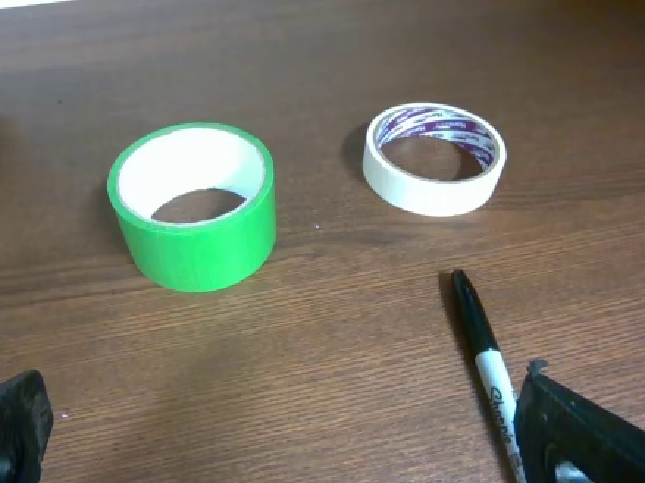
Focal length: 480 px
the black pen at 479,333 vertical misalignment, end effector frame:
down: 8cm
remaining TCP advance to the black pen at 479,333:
12cm
